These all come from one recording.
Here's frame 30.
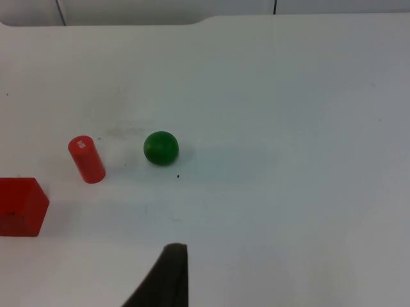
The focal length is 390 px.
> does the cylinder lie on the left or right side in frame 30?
left
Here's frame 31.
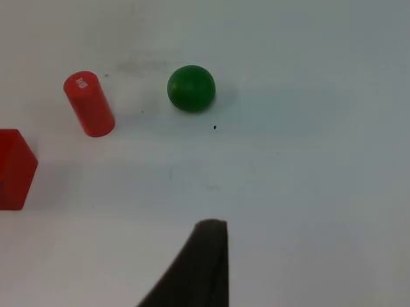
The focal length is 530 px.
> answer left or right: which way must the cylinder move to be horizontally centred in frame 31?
right
